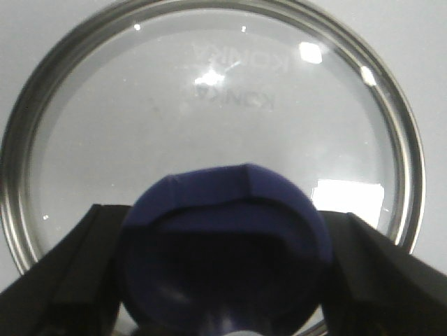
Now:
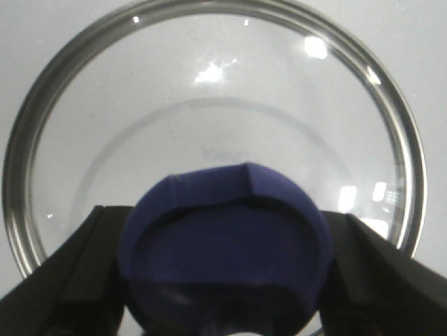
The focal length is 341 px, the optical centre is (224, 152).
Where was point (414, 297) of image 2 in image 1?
on the gripper
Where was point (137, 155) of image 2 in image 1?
[114, 135]
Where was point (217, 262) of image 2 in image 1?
moved
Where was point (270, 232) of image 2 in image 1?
moved
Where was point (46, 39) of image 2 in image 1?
out of view
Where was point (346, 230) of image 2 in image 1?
on the gripper
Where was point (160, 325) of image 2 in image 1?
on the gripper
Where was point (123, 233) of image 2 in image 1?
on the gripper
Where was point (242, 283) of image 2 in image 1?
moved
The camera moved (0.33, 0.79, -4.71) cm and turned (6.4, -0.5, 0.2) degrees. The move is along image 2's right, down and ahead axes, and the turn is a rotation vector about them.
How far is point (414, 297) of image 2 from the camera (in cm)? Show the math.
Same point in image 1: it moves with the camera, so can't triangulate
Depth ≈ 7.0 cm
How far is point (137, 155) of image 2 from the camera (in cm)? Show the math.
Same point in image 1: (114, 135)
Lens distortion: small
Without the rotation = (114, 135) rotated by (-6.4, 0.5, -0.2) degrees = (117, 174)
Disparity in x = 117 − 137 = -20 px
Pixels from centre = 117 − 224 = -107 px
Depth = (focal length × move right − pixels from centre × move ahead) ÷ disparity = (341 × 0.33 − (-107) × (-4.71)) ÷ (-20) = (112.53 − 503.97) ÷ (-20) = -391.44 ÷ (-20) = 19.6 cm
